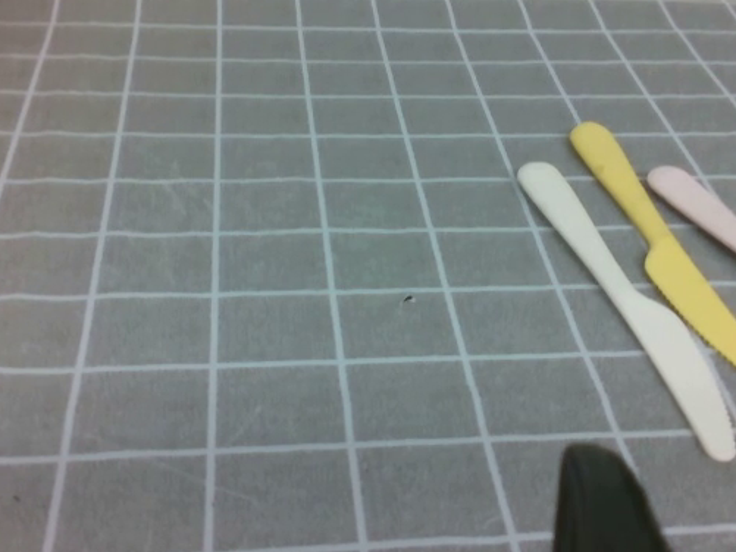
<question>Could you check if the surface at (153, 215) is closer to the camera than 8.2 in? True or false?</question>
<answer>false</answer>
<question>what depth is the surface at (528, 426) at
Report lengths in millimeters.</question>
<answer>320 mm</answer>
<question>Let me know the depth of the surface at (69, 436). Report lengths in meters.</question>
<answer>0.299 m</answer>
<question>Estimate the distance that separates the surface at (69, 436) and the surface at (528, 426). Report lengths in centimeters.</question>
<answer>15.8 cm</answer>
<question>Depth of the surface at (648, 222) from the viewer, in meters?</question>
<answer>0.407 m</answer>
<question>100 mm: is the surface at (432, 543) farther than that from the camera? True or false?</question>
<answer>true</answer>
